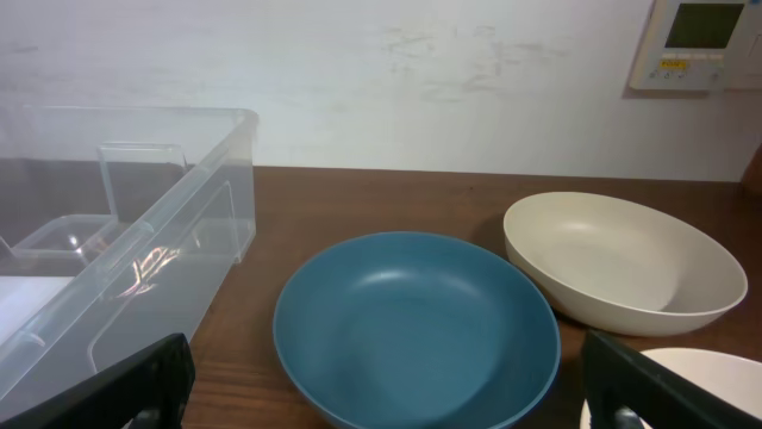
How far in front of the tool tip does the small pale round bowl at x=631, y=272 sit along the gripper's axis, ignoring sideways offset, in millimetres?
Roughly 270 mm.
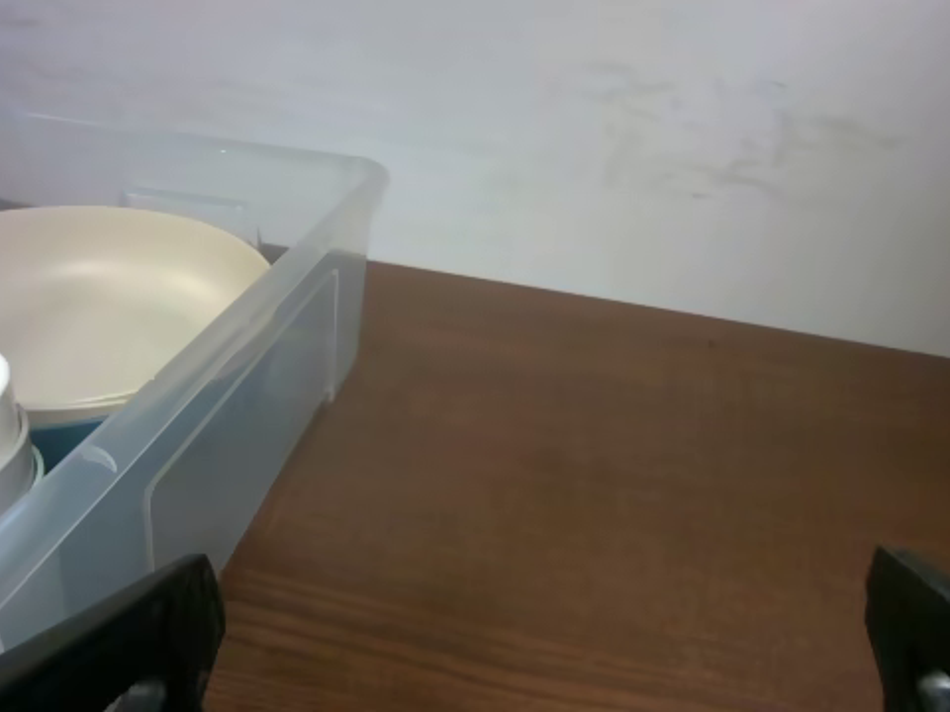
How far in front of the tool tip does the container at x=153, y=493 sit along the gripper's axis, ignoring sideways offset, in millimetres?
Roughly 93 mm.
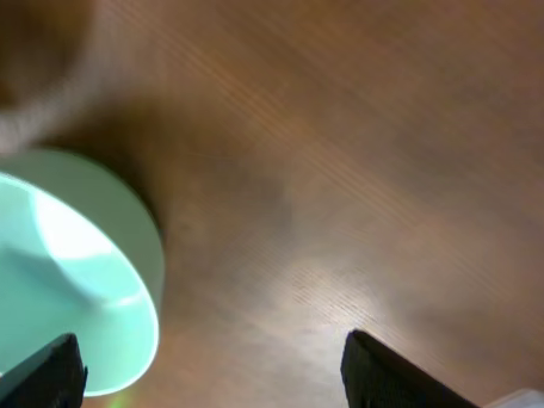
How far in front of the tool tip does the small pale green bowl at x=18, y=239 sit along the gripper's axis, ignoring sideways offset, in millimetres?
Roughly 114 mm.
